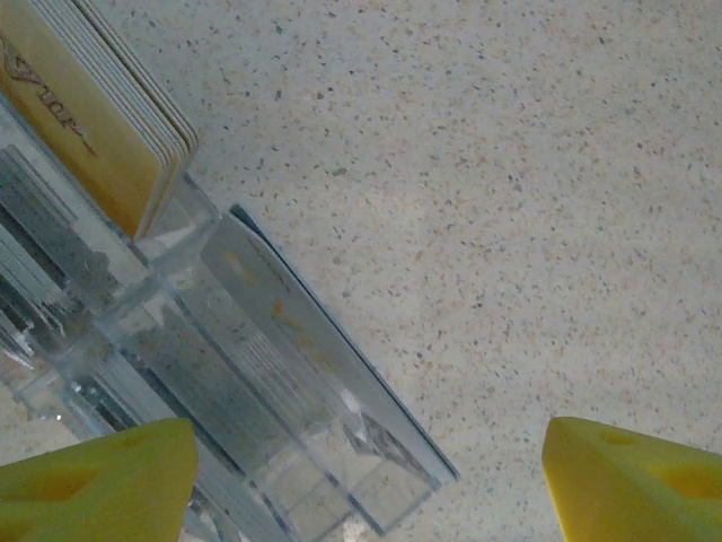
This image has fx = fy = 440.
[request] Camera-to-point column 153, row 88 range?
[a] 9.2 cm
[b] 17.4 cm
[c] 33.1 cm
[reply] [a] 9.2 cm
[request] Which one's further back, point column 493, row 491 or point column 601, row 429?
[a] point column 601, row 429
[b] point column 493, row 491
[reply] [b] point column 493, row 491
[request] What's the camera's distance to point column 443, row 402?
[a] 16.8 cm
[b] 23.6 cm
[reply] [b] 23.6 cm
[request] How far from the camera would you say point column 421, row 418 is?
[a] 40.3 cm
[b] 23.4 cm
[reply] [b] 23.4 cm
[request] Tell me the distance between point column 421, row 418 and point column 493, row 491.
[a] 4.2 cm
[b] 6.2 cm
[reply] [b] 6.2 cm
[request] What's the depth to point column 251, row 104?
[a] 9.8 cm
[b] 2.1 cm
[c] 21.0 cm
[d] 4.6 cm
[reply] [c] 21.0 cm
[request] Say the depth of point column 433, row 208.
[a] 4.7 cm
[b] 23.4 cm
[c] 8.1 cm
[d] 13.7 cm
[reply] [b] 23.4 cm
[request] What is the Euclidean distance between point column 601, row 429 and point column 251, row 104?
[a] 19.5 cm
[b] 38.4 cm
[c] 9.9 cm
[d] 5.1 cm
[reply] [a] 19.5 cm
